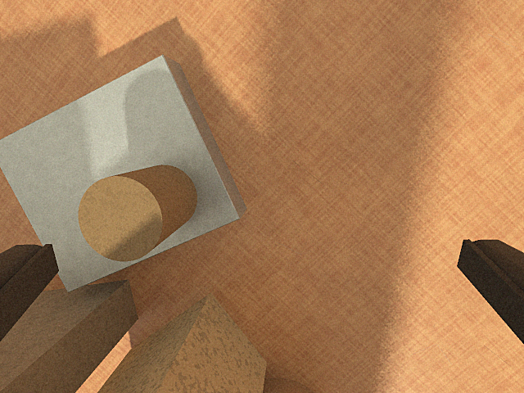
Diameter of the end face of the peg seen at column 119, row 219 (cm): 3
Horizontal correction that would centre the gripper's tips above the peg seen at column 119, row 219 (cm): 6
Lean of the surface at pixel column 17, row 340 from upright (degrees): 0
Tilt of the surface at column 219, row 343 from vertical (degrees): 0
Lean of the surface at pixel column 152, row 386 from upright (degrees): 0
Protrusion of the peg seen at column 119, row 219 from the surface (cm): 5
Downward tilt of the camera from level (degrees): 79
